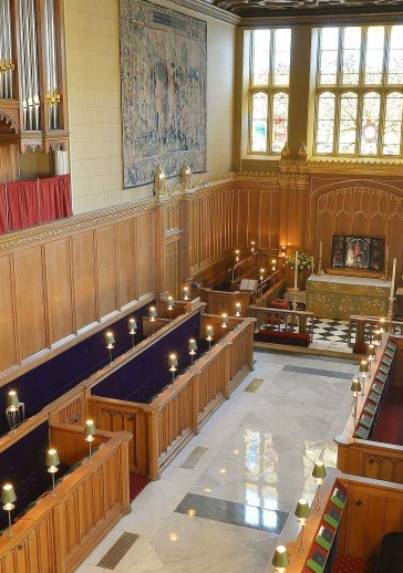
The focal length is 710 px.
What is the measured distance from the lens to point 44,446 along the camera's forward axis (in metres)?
9.17

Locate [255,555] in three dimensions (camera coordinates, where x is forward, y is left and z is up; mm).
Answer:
(8094, -616, -3085)

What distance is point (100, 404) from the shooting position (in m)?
10.1

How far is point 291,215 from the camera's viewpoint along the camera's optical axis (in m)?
20.2

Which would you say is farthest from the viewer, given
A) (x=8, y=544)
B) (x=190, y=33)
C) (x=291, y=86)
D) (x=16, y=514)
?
(x=291, y=86)

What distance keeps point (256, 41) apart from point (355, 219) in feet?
18.9

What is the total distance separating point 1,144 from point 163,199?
5.36 m

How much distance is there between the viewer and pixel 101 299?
13.1 metres

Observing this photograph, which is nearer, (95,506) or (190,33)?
(95,506)

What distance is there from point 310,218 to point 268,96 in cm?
367

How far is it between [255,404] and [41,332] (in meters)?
3.87

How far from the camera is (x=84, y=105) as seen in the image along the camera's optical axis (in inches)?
476

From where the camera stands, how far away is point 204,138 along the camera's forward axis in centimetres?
1794

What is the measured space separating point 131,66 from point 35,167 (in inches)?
131

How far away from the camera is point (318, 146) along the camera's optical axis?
2009 centimetres

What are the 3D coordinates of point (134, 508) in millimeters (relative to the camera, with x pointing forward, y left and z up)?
(9101, 857, -2847)

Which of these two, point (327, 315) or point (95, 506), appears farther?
point (327, 315)

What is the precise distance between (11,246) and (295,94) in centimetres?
1166

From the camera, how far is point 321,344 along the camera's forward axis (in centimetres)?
1582

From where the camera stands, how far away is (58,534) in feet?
24.4

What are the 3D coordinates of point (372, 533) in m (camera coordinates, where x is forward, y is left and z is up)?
(7.79, -1.89, -2.73)

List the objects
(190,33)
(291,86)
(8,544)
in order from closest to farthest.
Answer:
(8,544)
(190,33)
(291,86)

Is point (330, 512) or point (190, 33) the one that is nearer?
point (330, 512)
